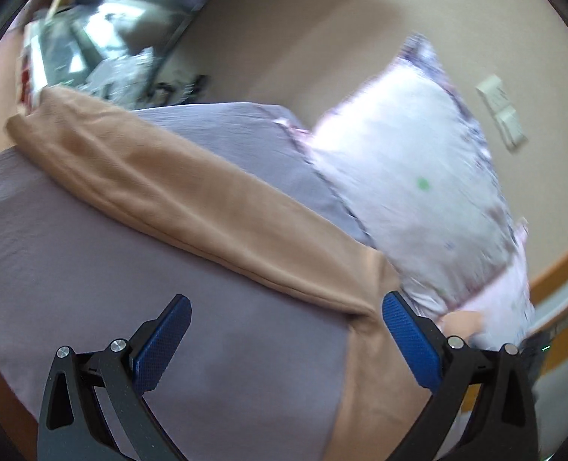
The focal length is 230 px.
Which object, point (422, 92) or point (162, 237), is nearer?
point (162, 237)

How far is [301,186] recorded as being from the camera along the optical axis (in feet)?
1.027

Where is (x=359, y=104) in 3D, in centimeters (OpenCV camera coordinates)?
(13.1, -22.4, 35.4)

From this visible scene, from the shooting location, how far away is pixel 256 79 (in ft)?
1.765

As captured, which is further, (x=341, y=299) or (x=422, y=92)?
(x=422, y=92)

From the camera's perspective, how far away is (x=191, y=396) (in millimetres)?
95

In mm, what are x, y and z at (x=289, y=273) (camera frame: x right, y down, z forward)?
(5, 36, 193)

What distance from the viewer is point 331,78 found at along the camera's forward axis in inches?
17.92

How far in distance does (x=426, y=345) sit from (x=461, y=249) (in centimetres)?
41.2

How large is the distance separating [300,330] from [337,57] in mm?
557

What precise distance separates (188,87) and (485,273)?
97.7 cm

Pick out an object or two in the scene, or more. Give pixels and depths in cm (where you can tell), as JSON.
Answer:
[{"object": "wall switch", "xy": [499, 105]}, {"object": "lilac bedsheet", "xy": [101, 270], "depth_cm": 9.8}, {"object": "cluttered shelf", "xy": [101, 53]}]

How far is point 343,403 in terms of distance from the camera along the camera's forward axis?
6.33 inches

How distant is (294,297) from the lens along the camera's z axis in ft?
0.642

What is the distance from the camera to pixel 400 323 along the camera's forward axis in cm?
8.8

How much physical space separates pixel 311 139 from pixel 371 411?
0.421m

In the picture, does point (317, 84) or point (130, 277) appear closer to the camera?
point (130, 277)

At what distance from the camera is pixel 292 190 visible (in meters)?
0.289
